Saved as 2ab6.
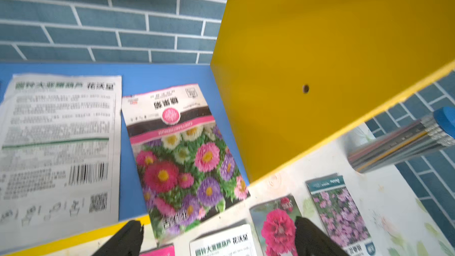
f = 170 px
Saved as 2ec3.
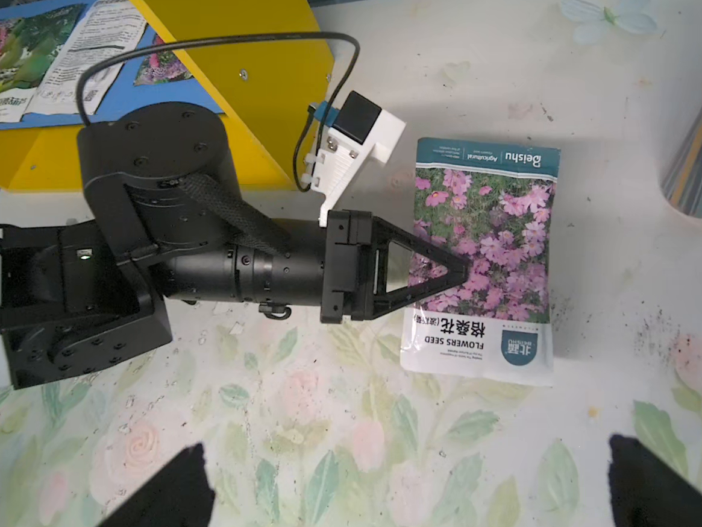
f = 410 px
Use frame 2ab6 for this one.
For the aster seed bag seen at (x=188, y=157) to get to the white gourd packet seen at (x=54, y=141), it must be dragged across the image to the left.
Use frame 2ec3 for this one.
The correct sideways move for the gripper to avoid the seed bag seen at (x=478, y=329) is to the left.
